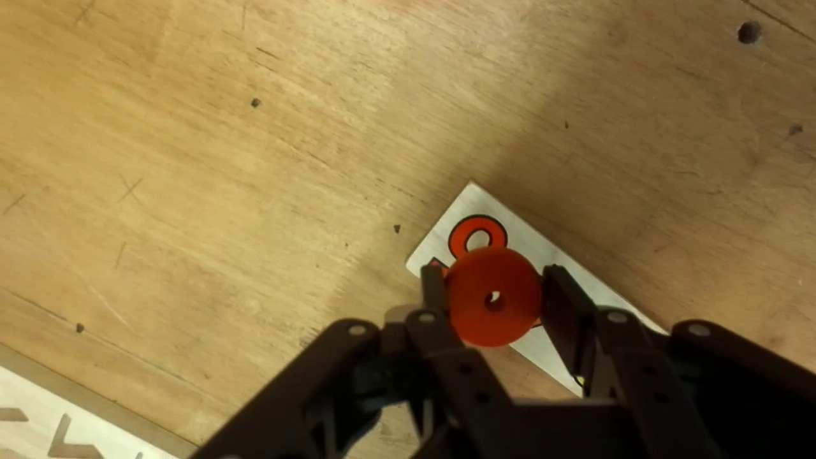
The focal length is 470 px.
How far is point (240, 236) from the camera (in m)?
0.246
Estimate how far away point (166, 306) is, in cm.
26.0
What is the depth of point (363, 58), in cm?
21.9
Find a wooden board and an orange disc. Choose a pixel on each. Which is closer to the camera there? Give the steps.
Wooden board: pixel (191, 198), depth ≈ 24.3 cm
Orange disc: pixel (491, 279), depth ≈ 16.3 cm
Compare the depths: 16.3 < 24.3
Closer to the camera: orange disc
